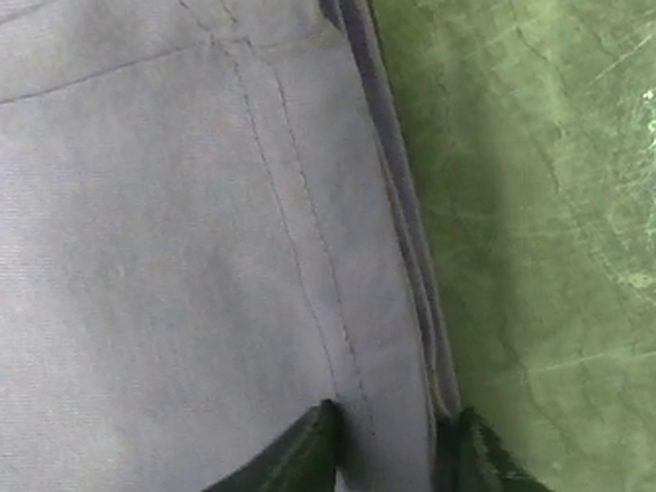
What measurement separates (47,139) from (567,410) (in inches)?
4.34

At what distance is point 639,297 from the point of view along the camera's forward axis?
0.442ft

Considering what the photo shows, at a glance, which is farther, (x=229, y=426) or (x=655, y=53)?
(x=229, y=426)

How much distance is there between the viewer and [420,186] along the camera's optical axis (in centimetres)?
14.0

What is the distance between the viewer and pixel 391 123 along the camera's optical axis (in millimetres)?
136

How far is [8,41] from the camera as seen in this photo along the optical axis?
0.15m

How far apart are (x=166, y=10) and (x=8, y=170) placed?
45mm

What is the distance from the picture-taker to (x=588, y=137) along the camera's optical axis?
132mm

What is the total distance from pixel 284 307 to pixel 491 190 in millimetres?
44

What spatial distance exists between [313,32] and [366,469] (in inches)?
3.19

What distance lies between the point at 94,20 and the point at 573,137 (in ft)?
0.28

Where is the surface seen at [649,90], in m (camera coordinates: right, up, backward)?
(0.055, 0.027, -0.128)

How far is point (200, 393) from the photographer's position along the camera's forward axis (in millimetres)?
157

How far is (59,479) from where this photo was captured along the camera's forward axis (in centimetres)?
17.0

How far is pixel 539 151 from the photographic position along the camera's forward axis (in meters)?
0.13

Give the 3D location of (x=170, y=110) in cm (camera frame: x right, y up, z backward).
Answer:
(-2.7, 2.4, -14.3)

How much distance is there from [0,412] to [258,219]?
0.07 meters

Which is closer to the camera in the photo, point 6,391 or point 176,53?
point 176,53

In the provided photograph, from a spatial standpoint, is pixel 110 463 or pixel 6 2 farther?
pixel 110 463

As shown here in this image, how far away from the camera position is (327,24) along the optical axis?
13.2 centimetres

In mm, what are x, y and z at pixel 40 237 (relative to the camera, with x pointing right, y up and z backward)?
(-55, 1, -157)
